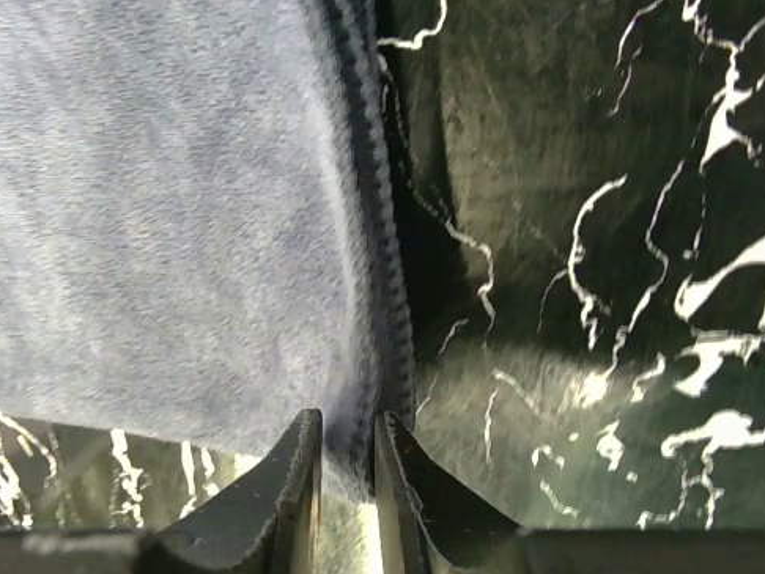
### How far is the dark grey towel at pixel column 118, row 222 from my fingertips?
0.090 m

